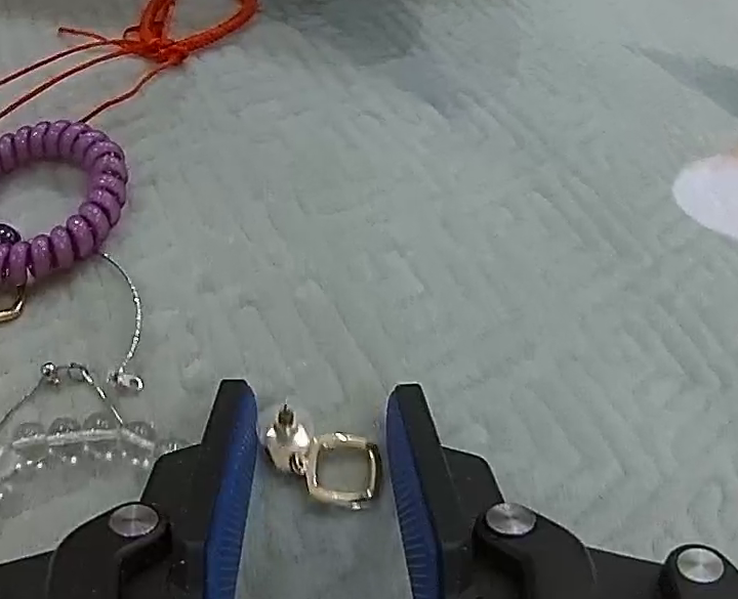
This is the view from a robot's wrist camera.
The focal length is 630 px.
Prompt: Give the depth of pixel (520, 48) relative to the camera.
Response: 21.8 cm

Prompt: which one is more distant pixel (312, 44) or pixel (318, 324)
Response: pixel (312, 44)

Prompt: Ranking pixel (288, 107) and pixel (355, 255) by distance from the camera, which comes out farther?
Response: pixel (288, 107)

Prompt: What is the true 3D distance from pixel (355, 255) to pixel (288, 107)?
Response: 5.6 cm

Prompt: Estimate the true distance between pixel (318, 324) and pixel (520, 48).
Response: 14.3 cm

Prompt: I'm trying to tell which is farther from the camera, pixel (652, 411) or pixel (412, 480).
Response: pixel (652, 411)

